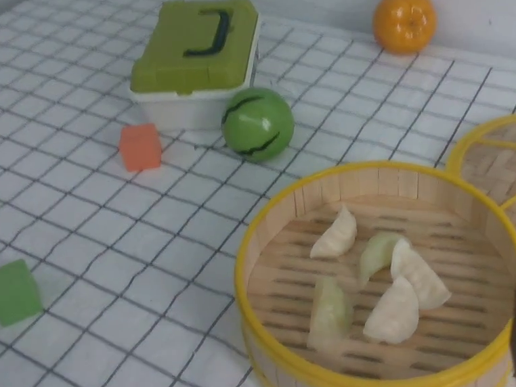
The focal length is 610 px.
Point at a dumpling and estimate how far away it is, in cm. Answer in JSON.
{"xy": [393, 319], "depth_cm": 45.2}
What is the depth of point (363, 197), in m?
0.57
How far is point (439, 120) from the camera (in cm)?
70.5
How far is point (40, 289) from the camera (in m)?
0.56
